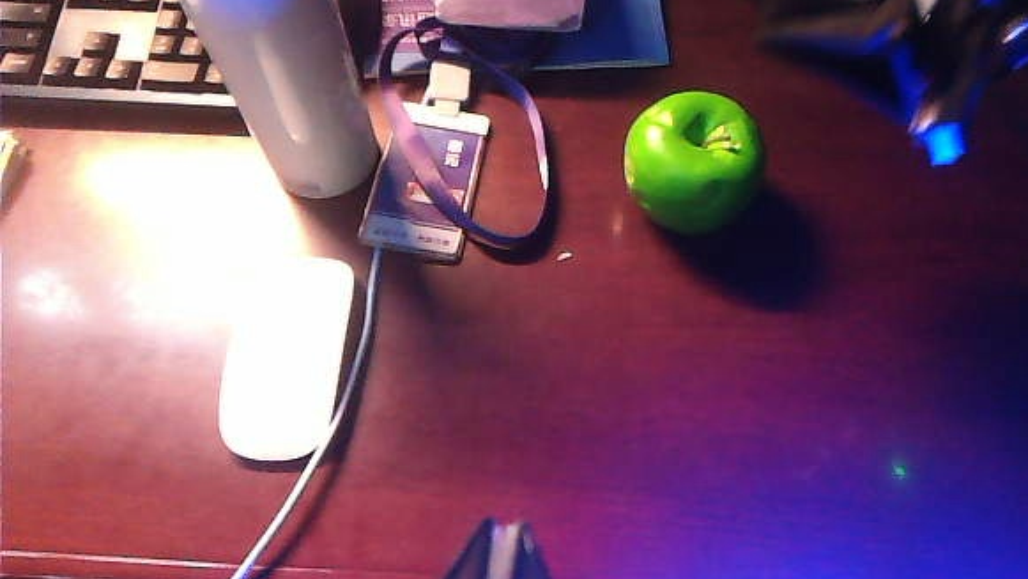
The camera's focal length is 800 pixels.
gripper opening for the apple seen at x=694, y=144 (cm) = 7.9
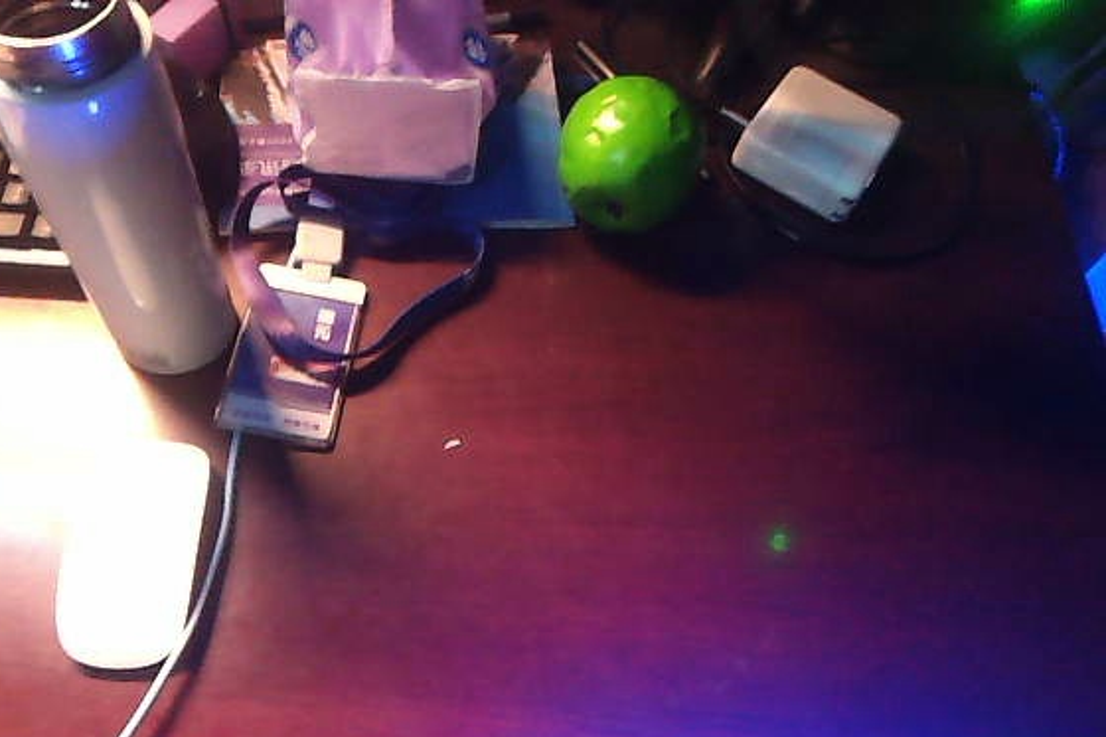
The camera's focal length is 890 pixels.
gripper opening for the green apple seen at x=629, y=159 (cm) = 7.8
